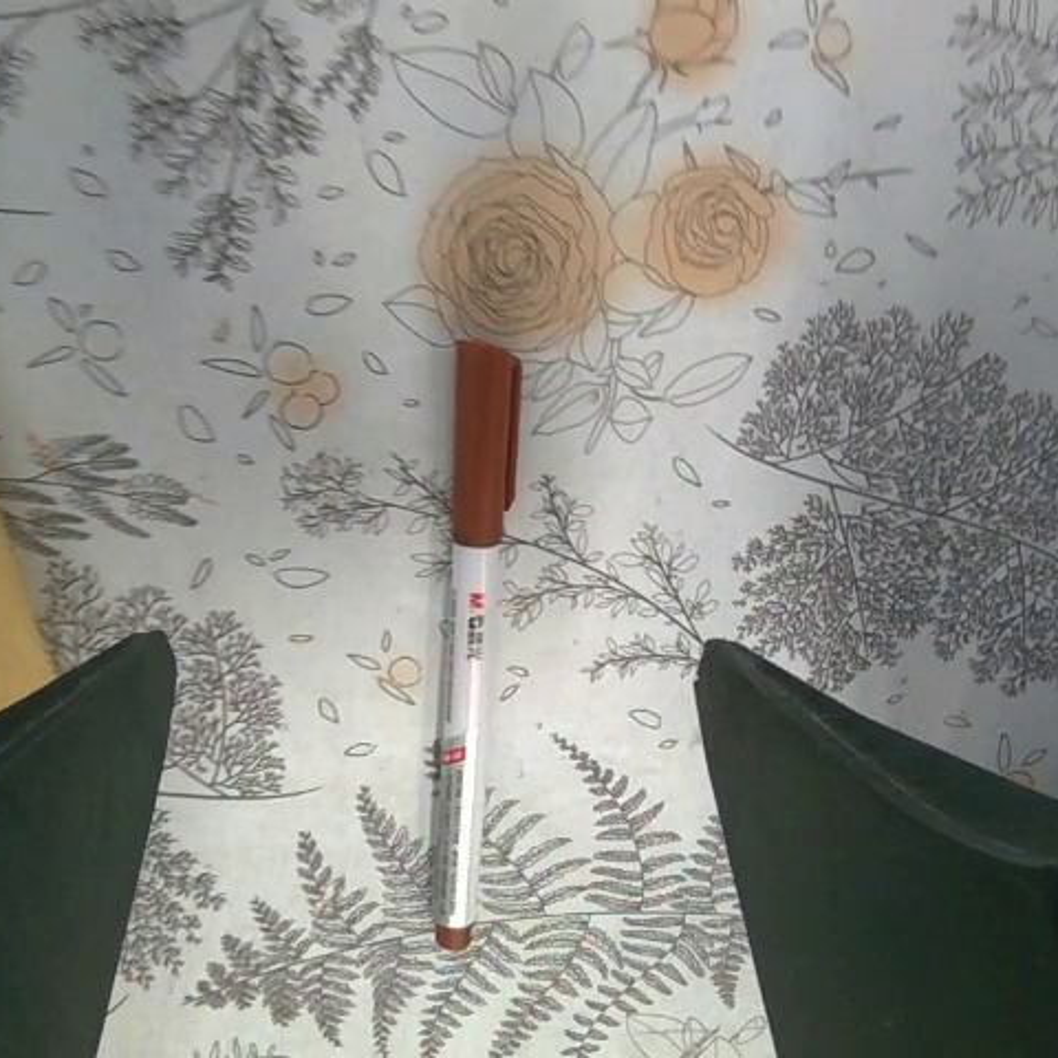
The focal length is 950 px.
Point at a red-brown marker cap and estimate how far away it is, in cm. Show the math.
Pixel: (486, 364)
Edges: (484, 546), (489, 347)
Size in the image = sqrt((489 - 484)**2 + (546 - 347)**2) = 199 px
Physical size ~ 4.1 cm
Depth = focal length * physical size / size in the image = 950 * 4.1 / 199 = 19.6 cm
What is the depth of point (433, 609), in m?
0.21
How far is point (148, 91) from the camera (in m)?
0.17
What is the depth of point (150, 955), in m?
0.22
